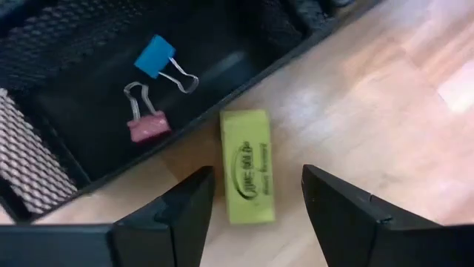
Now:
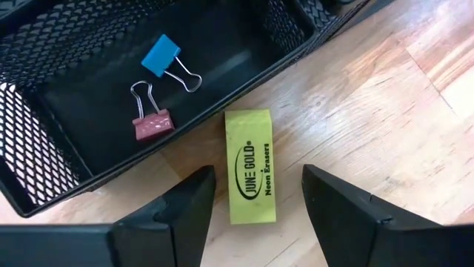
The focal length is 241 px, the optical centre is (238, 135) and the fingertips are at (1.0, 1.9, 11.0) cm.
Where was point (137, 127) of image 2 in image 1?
[132, 129]
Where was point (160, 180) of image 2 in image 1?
[156, 181]
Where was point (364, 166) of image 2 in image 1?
[360, 163]
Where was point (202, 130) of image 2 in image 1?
[199, 131]
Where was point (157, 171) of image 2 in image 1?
[155, 173]
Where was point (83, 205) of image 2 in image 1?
[81, 209]
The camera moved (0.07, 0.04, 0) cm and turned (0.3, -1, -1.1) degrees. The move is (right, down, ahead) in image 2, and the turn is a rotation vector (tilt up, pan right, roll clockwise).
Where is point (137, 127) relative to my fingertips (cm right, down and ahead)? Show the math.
Match in image 1: (132, 129)
Lens distortion: small
With the camera's turn undone = (132, 129) rotated by (-0.3, 1, 1.1) degrees = (137, 128)
Disparity in y = 128 - 127 = 1 px, too small to triangulate
Depth by eye ≈ 9.1 cm
Right of the camera = (x - centre x) × depth / focal length = (137 - 238) × 9.1 / 241 = -3.8 cm
Down from the camera = (y - centre y) × depth / focal length = (127 - 135) × 9.1 / 241 = -0.3 cm
Offset = (right, down, depth) - fingertips = (-3.8, -0.3, 9.1) - (1.0, 1.9, 11.0) = (-4.8, -2.2, -1.9) cm
Would the fingertips close on that exact spot? no
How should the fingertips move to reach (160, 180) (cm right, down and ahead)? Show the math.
Match in image 1: (156, 181)
Lens distortion: small
With the camera's turn undone = (156, 181) rotated by (-0.3, 1, 1.1) degrees = (160, 181)
Disparity in y = 181 - 180 = 1 px, too small to triangulate
Depth by eye ≈ 9.7 cm
Right of the camera = (x - centre x) × depth / focal length = (160 - 238) × 9.7 / 241 = -3.1 cm
Down from the camera = (y - centre y) × depth / focal length = (180 - 135) × 9.7 / 241 = 1.8 cm
Offset = (right, down, depth) - fingertips = (-3.1, 1.8, 9.7) - (1.0, 1.9, 11.0) = (-4.1, -0.1, -1.3) cm
Would the fingertips close on that exact spot? maybe
